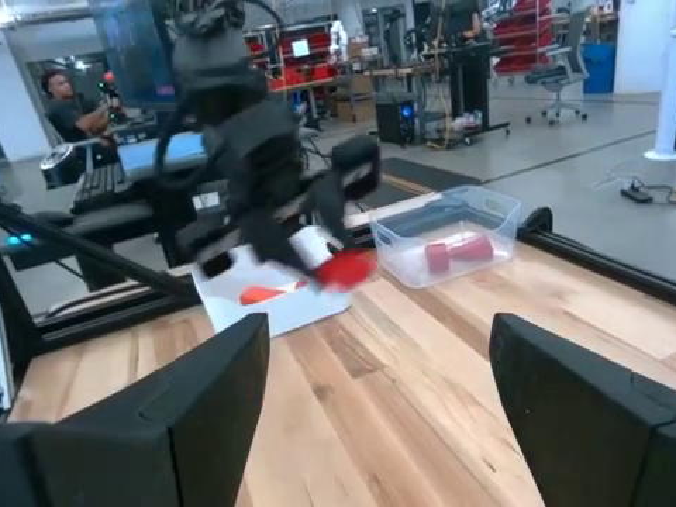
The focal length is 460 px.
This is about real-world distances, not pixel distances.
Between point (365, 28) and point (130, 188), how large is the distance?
435.5 cm

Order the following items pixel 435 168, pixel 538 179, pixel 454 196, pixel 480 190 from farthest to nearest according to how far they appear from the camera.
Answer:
pixel 435 168 → pixel 538 179 → pixel 454 196 → pixel 480 190

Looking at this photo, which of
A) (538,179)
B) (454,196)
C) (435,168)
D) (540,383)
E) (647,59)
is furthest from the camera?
(647,59)

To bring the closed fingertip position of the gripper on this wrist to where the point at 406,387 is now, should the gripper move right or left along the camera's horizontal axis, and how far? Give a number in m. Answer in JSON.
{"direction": "right", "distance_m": 0.059}

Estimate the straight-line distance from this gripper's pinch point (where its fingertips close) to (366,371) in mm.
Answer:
402

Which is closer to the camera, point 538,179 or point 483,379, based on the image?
point 483,379

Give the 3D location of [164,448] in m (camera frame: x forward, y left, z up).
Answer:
(0.057, 0.022, -0.025)

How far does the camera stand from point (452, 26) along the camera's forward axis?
4550 mm

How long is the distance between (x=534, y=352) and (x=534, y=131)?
5.520 m

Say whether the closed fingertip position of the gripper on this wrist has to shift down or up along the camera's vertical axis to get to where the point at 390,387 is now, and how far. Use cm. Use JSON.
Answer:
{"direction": "down", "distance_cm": 11.8}

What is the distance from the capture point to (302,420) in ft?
1.450

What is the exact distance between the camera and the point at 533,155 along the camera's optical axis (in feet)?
13.732

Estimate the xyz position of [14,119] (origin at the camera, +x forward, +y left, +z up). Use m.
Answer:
(4.270, 3.053, 1.270)

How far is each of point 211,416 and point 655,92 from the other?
680.2 cm

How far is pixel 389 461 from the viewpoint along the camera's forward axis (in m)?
0.383

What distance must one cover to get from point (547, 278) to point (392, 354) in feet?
0.833

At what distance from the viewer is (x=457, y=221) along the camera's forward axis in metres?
0.822

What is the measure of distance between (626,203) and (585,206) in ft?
0.772

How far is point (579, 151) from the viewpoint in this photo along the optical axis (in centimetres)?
410.2

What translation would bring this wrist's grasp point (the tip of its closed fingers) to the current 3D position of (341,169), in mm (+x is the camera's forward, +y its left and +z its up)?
(272, 7, 89)

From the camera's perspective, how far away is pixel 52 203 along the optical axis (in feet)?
3.726

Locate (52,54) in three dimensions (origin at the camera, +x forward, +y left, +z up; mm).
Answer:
(4187, 2637, 1843)

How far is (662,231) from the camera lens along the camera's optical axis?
2494mm

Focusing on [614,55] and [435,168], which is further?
[614,55]

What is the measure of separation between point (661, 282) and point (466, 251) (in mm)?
231

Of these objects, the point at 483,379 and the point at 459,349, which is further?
the point at 459,349

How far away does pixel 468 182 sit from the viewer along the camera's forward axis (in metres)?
3.722
